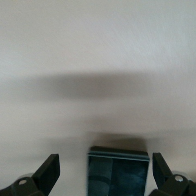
the phone at column 117, row 171 in-plane TCP correction = 12 mm right; 22 mm down
the phone at column 117, row 171 forward distance from tips along the gripper's axis = 7 mm
